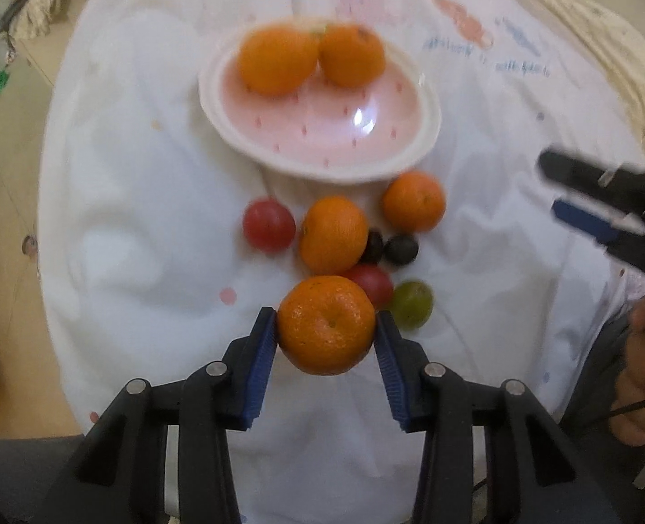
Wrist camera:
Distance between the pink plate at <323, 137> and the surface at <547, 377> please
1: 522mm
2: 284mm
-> 2
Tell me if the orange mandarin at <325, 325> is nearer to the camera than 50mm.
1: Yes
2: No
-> 2
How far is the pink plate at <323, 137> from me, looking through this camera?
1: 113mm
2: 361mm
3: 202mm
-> 3
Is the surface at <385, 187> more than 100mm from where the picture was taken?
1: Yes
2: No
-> 1
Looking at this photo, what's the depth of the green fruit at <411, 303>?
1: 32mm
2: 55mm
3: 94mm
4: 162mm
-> 4
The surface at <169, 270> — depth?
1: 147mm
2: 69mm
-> 1
